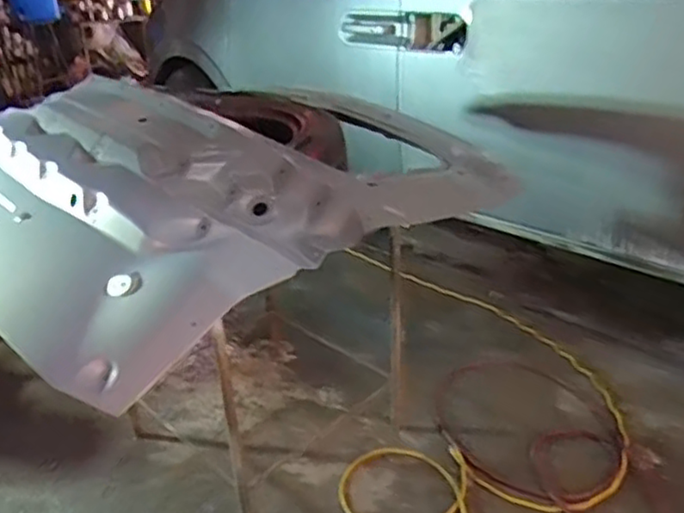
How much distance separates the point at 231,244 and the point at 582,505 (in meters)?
1.29

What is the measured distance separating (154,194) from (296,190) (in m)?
0.26

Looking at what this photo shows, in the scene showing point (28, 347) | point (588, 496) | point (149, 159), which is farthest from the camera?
point (588, 496)

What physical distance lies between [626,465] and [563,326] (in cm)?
77.5

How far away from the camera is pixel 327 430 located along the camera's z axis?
220.7 centimetres

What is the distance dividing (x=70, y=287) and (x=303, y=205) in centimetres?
43.6

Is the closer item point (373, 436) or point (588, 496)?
point (588, 496)

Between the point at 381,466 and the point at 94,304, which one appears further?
the point at 381,466

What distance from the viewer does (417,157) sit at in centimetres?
181.6

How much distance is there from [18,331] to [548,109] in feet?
6.14

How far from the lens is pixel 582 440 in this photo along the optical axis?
2.03 meters

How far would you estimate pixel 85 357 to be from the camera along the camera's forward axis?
1059mm

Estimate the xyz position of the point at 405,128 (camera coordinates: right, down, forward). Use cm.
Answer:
(16.5, -33.2, 179.1)

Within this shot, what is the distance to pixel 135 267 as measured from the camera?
3.739 feet

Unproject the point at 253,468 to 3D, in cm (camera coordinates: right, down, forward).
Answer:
(-27.6, 66.0, 212.8)

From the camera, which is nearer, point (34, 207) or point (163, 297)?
point (163, 297)

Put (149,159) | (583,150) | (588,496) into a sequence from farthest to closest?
(583,150) → (588,496) → (149,159)

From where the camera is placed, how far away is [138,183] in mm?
1275

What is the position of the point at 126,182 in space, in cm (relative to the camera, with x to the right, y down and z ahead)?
(-40.8, -14.1, 128.2)

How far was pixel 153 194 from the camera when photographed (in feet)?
4.13

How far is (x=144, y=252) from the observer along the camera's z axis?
45.93 inches

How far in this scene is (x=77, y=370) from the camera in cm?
104.8

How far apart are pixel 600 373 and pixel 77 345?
1.75 m
